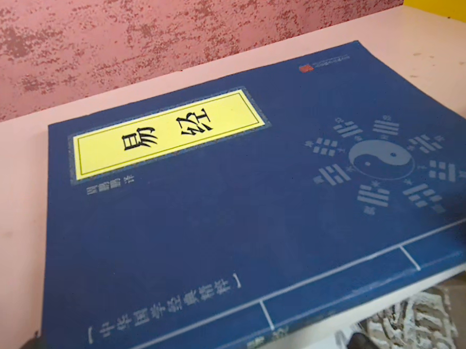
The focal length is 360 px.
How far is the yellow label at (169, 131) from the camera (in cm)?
17.7
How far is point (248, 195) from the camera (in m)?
0.139
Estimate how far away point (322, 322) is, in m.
0.105
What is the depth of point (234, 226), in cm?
12.9
